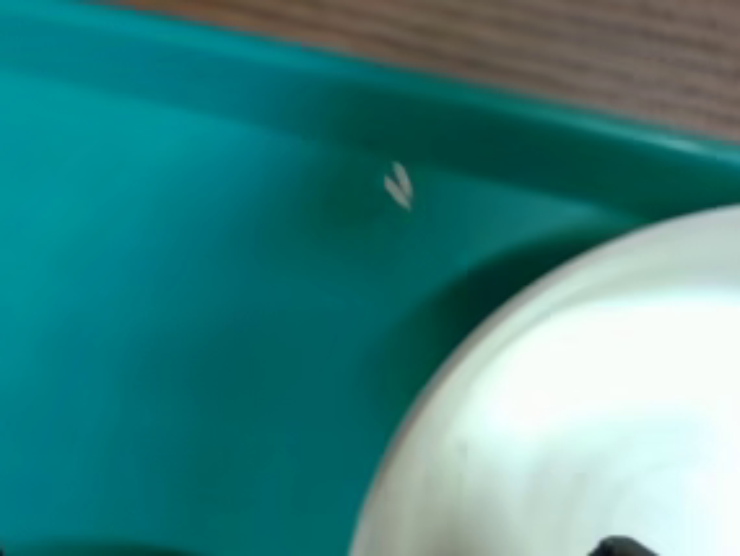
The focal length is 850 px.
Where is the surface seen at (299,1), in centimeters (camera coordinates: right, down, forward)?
(-1.4, -5.5, 16.7)

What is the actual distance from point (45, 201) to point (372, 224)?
67 mm

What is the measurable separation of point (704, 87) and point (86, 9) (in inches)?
4.60

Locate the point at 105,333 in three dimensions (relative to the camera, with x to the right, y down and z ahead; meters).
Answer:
(-0.054, 0.011, 0.167)

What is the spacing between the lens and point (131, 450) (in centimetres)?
16.8

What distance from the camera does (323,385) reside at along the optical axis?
16.5 cm

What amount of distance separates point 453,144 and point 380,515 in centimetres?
7.0

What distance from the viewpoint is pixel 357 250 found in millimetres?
164

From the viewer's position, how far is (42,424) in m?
0.168

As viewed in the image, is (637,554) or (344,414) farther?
(344,414)

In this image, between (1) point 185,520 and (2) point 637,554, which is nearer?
(2) point 637,554

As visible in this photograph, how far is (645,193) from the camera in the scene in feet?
0.515

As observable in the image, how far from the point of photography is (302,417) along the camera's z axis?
16.6 centimetres

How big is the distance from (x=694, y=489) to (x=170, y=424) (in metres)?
0.100

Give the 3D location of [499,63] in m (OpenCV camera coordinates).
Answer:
(0.025, -0.041, 0.165)

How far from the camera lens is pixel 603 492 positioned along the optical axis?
0.160 meters

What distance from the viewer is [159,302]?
16.7 centimetres

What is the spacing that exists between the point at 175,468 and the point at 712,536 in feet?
0.336

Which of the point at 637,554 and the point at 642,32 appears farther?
the point at 642,32

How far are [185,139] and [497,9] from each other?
0.066 meters

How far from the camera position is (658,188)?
0.156 m
